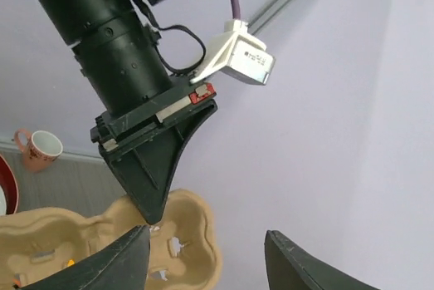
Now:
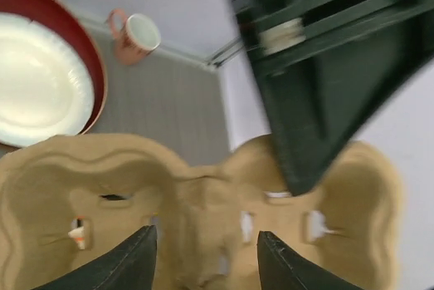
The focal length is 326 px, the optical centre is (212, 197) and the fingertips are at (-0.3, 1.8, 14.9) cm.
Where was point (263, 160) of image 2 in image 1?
[129, 207]
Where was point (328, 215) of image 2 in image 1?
[180, 237]
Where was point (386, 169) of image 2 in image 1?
[198, 200]
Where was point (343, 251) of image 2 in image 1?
[192, 253]
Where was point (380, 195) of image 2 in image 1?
[200, 214]
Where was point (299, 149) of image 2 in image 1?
[144, 196]
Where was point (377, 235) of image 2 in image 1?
[207, 234]
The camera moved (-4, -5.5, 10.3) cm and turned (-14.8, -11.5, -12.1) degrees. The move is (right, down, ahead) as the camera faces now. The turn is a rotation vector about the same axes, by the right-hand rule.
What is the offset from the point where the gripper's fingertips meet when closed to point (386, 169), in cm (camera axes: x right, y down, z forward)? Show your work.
In image 1: (198, 200)
Lens distortion: small
With the camera's turn undone = (198, 200) rotated by (14.8, 11.5, 12.1) degrees = (273, 118)
Shift in x = 273 - 386 = -113 px
Pixels from centre = 273 - 212 = 61 px
Depth = (focal length · move right - pixels from centre · move ahead) / shift = (326 · (-4) - 61 · 10.3) / (-113) = (-1304 - 628.3) / (-113) = -1932.3 / (-113) = 17.1 cm
Right of the camera = (x - centre x) · depth / focal length = (386 - 212) · 17.1 / 326 = 9.1 cm
Down from the camera = (y - centre y) · depth / focal length = (169 - 197) · 17.1 / 326 = -1.5 cm
Offset = (right, down, depth) - fingertips = (9.1, -1.5, 17.1) - (-0.3, 1.8, 14.9) = (9.4, -3.3, 2.2) cm
Between the fingers? no
